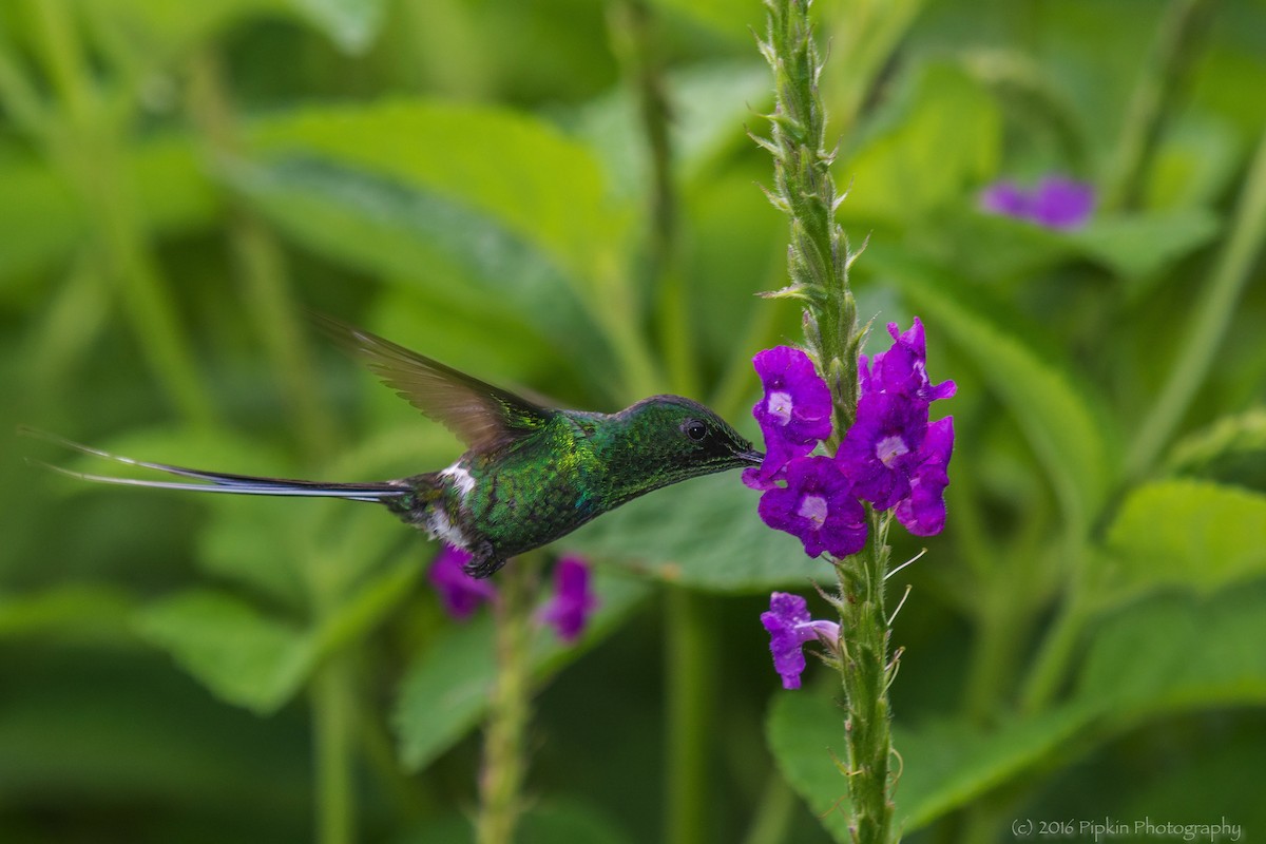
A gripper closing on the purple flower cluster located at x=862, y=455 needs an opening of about 0.027 meters.
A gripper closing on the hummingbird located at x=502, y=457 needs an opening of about 0.024 meters.
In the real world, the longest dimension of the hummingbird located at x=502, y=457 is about 0.096 meters.
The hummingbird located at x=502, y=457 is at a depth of 0.288 meters.
